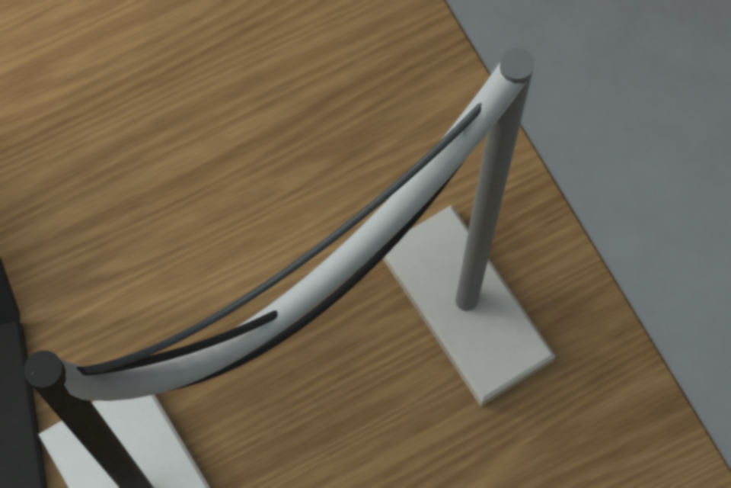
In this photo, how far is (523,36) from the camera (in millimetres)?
1836

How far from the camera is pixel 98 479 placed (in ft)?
2.83

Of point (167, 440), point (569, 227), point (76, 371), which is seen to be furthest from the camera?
point (569, 227)

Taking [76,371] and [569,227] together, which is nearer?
[76,371]

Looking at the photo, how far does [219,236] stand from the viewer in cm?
92.4

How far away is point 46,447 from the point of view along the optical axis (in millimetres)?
869

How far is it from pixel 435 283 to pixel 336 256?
0.718 ft

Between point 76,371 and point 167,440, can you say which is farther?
point 167,440

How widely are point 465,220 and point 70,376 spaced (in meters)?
0.38

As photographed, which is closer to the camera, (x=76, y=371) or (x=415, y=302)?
(x=76, y=371)

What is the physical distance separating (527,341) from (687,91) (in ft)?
3.27

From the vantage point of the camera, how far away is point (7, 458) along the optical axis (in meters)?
0.87

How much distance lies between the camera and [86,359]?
0.90 metres

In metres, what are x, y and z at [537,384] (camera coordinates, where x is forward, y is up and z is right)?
(0.895, -0.081, 0.099)

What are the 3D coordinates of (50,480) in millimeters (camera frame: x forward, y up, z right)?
(877, -133, -177)

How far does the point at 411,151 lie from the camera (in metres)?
0.94

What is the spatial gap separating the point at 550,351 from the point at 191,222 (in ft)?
0.74

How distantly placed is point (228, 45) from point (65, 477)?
0.931 ft

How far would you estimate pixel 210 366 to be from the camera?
27.36 inches

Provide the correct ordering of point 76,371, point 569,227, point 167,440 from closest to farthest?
1. point 76,371
2. point 167,440
3. point 569,227

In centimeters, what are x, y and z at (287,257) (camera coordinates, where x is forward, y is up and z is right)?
(92.0, -0.8, -4.6)

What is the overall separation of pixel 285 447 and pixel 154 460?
74mm

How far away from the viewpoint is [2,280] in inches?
34.43
